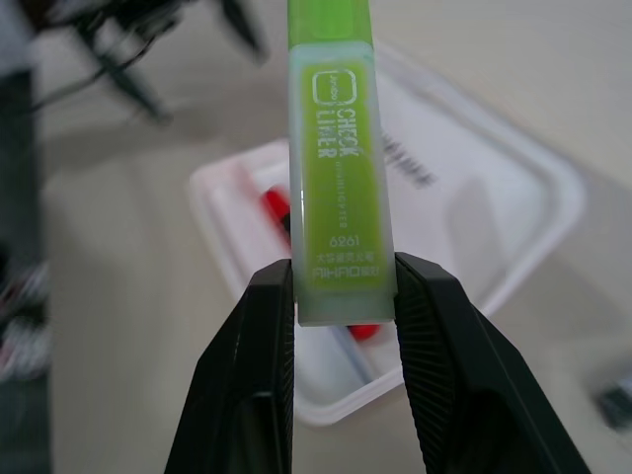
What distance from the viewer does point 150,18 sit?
0.828 ft

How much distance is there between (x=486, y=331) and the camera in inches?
2.58

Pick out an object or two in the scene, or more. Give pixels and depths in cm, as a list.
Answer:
- green marker [341, 148]: 9.6 cm

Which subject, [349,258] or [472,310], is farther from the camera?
[349,258]

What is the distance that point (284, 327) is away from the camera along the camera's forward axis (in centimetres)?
6.9

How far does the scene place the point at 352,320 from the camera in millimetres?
89

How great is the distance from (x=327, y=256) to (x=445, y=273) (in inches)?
1.04

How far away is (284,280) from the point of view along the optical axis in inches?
3.17

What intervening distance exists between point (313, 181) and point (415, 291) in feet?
0.117

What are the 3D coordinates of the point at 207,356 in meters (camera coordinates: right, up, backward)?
(-0.017, -0.020, -0.065)

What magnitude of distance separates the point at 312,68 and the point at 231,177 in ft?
0.681

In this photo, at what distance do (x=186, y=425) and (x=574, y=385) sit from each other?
204 mm

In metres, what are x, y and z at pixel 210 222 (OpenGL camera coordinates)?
(-0.071, 0.009, -0.278)

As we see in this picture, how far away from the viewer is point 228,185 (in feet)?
0.983

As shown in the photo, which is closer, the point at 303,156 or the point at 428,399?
the point at 428,399

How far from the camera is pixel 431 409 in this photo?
0.069 m

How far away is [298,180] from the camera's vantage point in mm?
95

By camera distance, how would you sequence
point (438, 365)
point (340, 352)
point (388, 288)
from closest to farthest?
point (438, 365) < point (388, 288) < point (340, 352)
